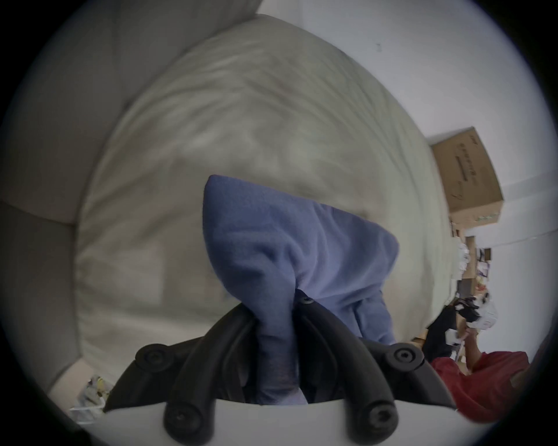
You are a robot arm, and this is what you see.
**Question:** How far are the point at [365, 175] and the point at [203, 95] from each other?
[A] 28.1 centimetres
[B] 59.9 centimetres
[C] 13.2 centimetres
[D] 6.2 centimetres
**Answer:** [A]

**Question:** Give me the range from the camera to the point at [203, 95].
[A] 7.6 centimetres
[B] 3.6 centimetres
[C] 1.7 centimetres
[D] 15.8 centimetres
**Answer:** [D]

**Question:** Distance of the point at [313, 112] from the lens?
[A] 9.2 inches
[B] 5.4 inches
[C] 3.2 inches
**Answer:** [A]

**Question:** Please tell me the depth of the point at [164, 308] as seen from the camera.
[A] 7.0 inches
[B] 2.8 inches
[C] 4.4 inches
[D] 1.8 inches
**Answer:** [C]

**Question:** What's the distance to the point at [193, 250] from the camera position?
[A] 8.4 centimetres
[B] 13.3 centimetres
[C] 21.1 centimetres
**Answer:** [B]

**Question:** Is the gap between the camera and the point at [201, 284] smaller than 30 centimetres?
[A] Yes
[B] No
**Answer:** [A]

